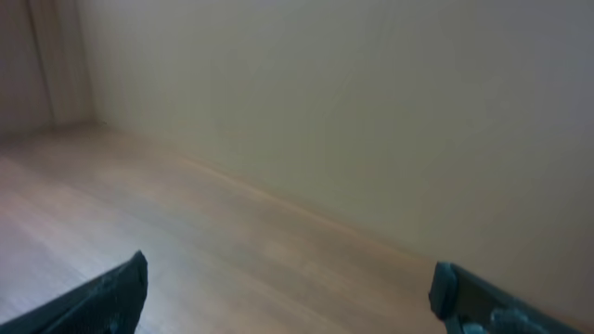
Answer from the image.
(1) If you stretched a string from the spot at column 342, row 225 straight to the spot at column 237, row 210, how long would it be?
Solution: 0.224 m
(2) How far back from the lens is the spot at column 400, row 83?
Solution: 0.508 m
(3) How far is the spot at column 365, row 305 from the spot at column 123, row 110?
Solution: 0.829 m
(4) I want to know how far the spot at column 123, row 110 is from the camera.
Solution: 0.879 m
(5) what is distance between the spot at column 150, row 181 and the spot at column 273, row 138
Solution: 0.295 m
